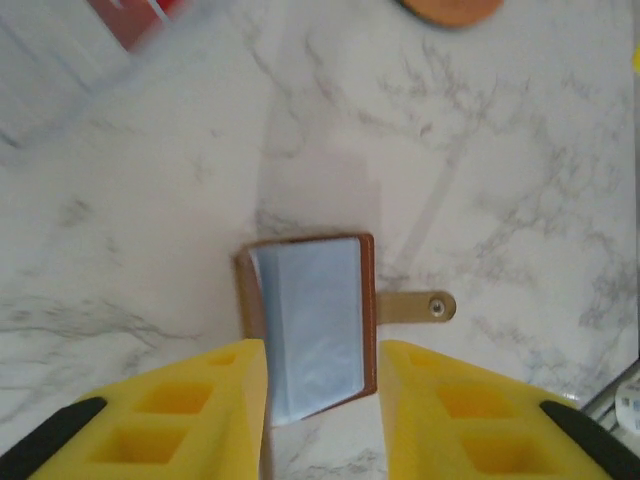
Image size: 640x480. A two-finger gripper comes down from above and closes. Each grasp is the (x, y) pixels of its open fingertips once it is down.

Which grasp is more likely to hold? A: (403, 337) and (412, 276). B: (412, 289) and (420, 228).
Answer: A

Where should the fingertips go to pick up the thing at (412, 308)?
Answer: [[403, 350], [415, 264]]

